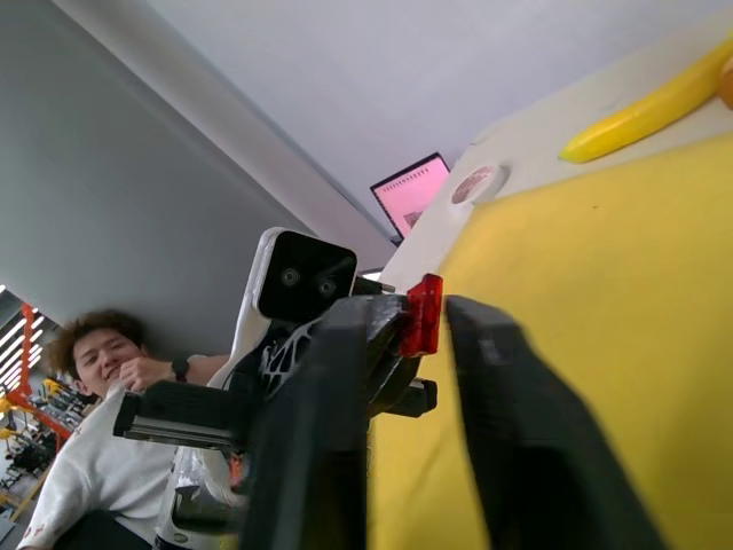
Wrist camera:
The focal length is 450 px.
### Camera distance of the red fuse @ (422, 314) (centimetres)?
around 9.7 cm

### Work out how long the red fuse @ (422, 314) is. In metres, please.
around 0.018 m

